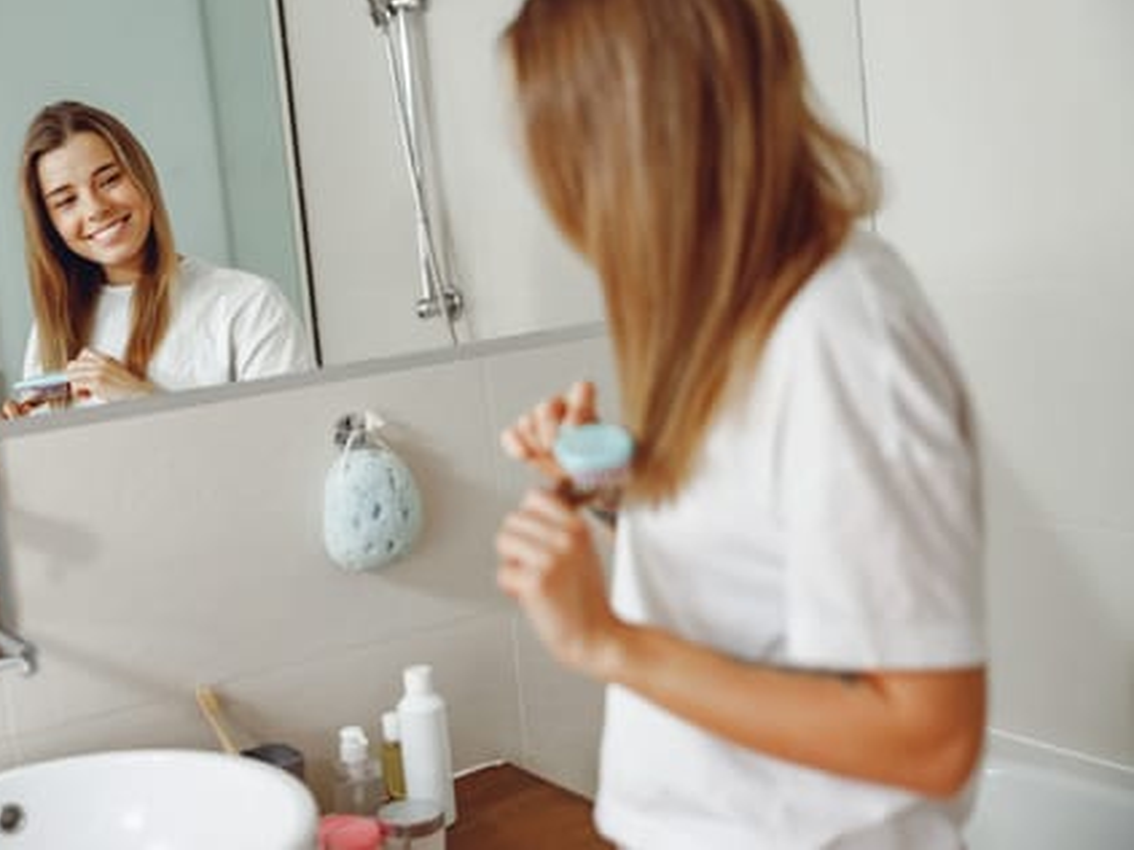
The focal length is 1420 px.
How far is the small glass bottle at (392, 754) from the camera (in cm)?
146.2
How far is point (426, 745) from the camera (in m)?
1.428
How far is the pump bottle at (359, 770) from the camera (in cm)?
141.7
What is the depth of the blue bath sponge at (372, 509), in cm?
146.5
